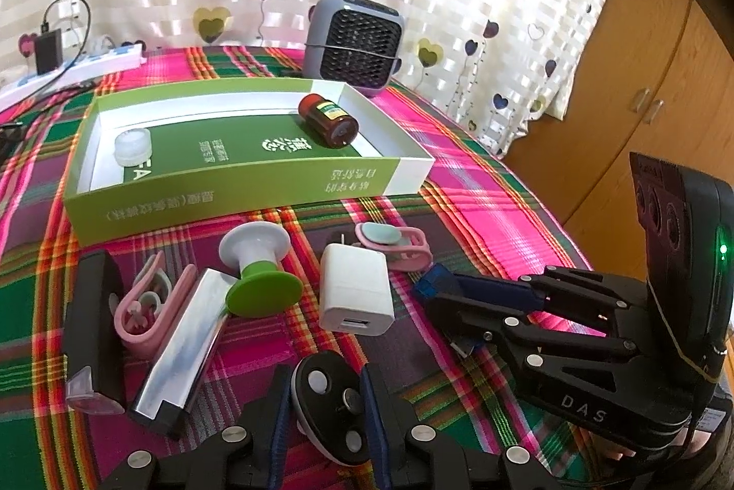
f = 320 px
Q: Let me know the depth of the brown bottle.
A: Roughly 222 millimeters.
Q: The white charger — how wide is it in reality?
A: Roughly 33 millimeters.
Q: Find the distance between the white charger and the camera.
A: Roughly 142 millimeters.
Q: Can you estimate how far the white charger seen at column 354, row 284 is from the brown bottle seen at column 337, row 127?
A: Roughly 148 millimeters.
